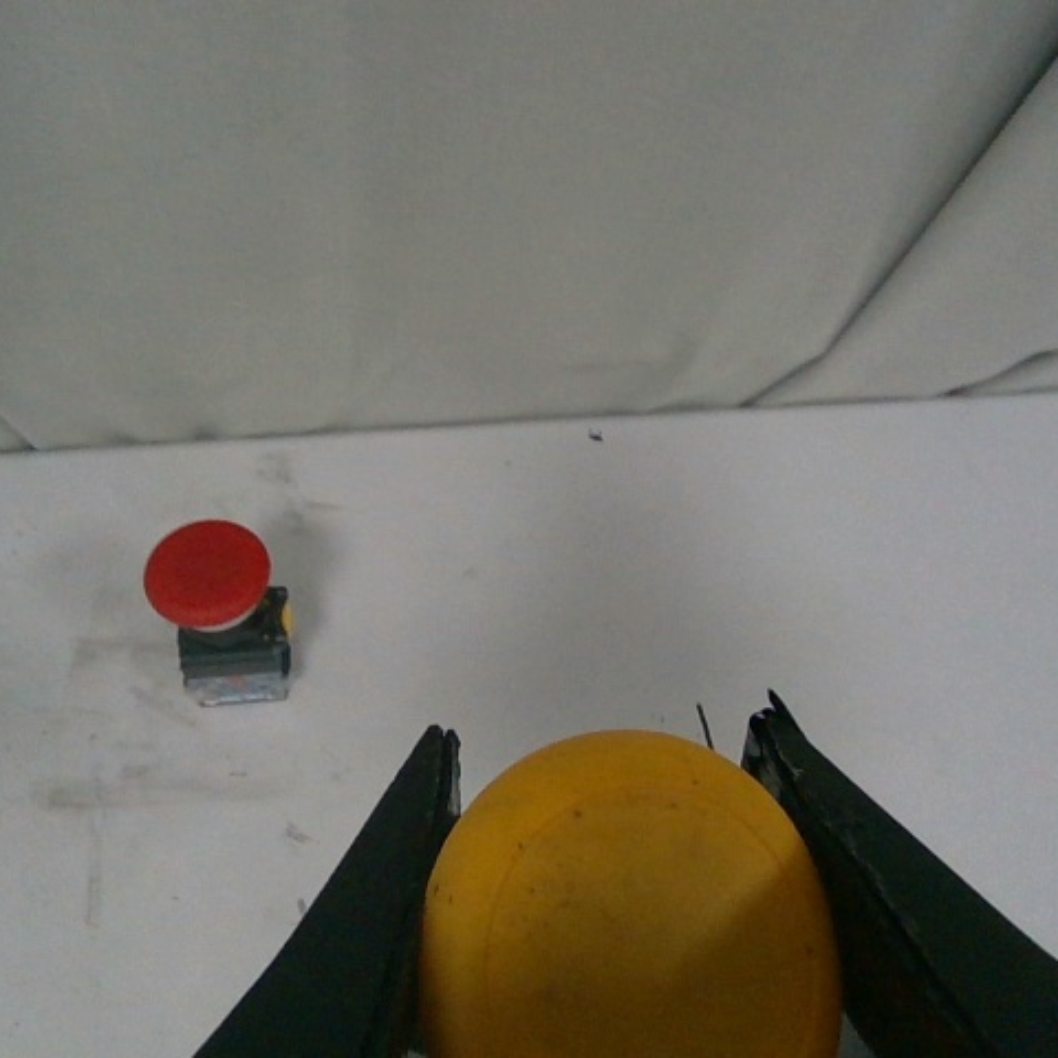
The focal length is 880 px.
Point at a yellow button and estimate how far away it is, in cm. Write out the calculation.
Position in the image: (624, 898)
Edge pixels: (428, 894), (823, 894)
Apparent size = 823 − 428 = 395 px
Real size ≈ 3.2 cm
Distance = focal length × real size ÷ apparent size = 880 × 3.2 ÷ 395 = 7.1 cm
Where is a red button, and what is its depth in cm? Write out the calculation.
Position in the image: (210, 571)
Edge pixels: (146, 574), (270, 574)
Apparent size = 270 − 146 = 124 px
Real size ≈ 3.7 cm
Distance = focal length × real size ÷ apparent size = 880 × 3.7 ÷ 124 = 26.3 cm
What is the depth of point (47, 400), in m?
0.333
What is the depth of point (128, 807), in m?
0.301
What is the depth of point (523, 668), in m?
0.343
